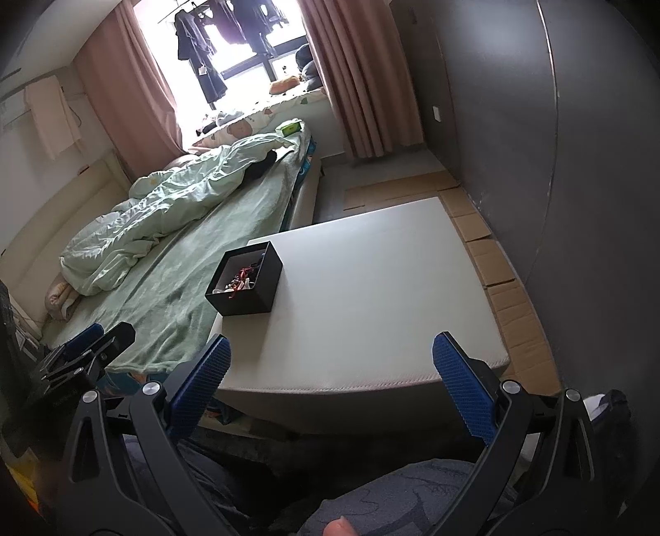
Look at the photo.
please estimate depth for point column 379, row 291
about 0.37 metres

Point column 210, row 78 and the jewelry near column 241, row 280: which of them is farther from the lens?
point column 210, row 78

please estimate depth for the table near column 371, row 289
about 0.37 metres

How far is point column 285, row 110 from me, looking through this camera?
about 1.63 metres

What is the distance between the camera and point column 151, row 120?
about 1.47 metres

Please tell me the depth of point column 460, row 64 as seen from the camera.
about 0.67 metres

